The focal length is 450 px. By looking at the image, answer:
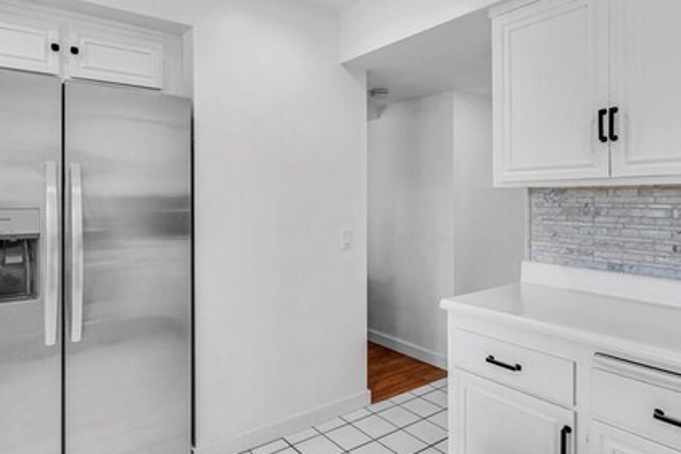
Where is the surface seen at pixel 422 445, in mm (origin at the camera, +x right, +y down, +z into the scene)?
(422, 1161, 2627)

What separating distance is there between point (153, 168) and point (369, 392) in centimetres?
205

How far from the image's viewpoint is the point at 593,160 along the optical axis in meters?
1.83

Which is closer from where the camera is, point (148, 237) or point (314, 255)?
point (148, 237)

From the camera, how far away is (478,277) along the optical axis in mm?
3890

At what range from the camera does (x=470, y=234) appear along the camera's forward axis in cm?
383

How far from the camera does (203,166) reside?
2.24 meters

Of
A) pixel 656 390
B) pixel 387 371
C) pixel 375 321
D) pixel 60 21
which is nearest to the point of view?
pixel 656 390

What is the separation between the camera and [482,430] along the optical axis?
190 cm

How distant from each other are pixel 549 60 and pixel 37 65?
7.24 feet

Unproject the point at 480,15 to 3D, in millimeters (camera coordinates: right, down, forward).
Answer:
(642, -992, 2113)

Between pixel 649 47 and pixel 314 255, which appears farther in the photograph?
pixel 314 255

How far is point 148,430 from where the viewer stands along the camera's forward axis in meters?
2.03

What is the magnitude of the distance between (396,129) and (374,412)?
92.7 inches

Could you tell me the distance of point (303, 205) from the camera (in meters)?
2.68

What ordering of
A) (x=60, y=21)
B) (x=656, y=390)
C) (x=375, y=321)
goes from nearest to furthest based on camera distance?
1. (x=656, y=390)
2. (x=60, y=21)
3. (x=375, y=321)

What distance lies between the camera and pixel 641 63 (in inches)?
66.0

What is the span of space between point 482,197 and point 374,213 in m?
0.99

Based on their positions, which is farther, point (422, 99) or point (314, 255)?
point (422, 99)

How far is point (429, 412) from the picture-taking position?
9.90 feet

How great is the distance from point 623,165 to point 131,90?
199 cm

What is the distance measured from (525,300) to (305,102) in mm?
1555

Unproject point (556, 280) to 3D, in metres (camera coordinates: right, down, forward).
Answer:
(0.99, 0.24, 2.27)
